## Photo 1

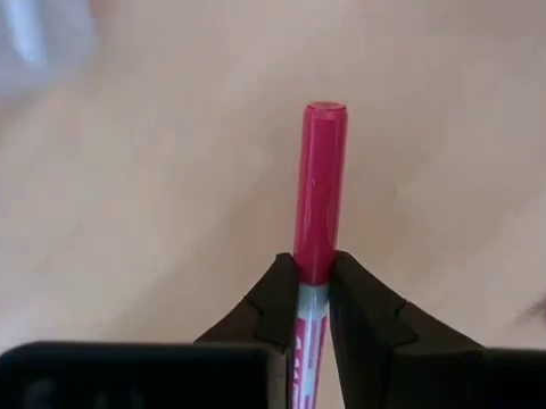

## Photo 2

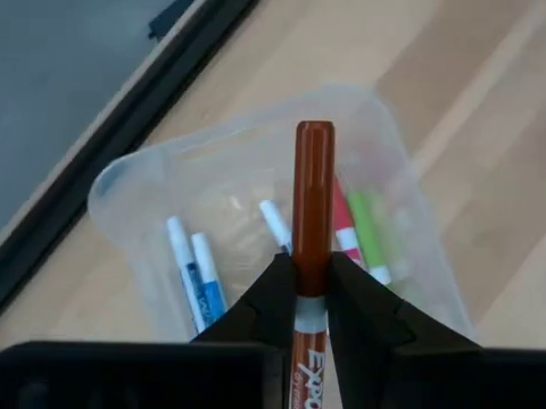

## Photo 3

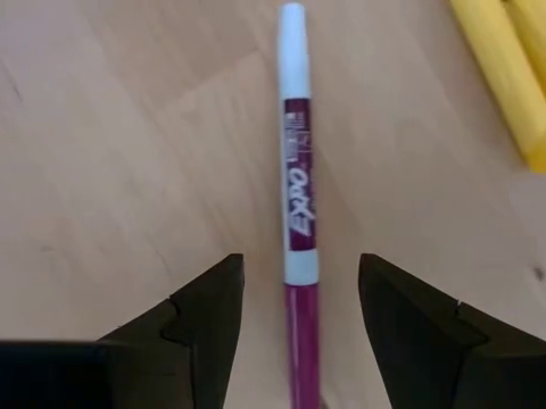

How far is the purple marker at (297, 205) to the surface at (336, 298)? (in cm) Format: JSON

{"estimate_cm": 3.8}

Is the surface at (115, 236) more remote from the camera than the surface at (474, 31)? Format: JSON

{"estimate": true}

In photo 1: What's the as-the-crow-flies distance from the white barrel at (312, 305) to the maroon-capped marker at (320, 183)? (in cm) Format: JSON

{"estimate_cm": 3.1}

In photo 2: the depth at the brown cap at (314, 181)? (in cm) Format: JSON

{"estimate_cm": 9.3}

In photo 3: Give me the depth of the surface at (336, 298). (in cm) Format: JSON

{"estimate_cm": 13.0}

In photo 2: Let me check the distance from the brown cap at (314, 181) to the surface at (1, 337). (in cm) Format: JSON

{"estimate_cm": 25.1}

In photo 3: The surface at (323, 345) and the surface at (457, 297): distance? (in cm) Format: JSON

{"estimate_cm": 5.0}

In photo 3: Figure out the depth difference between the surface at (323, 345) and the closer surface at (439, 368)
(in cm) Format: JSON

{"estimate_cm": 6.8}

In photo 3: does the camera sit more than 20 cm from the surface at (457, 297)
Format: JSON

{"estimate": false}

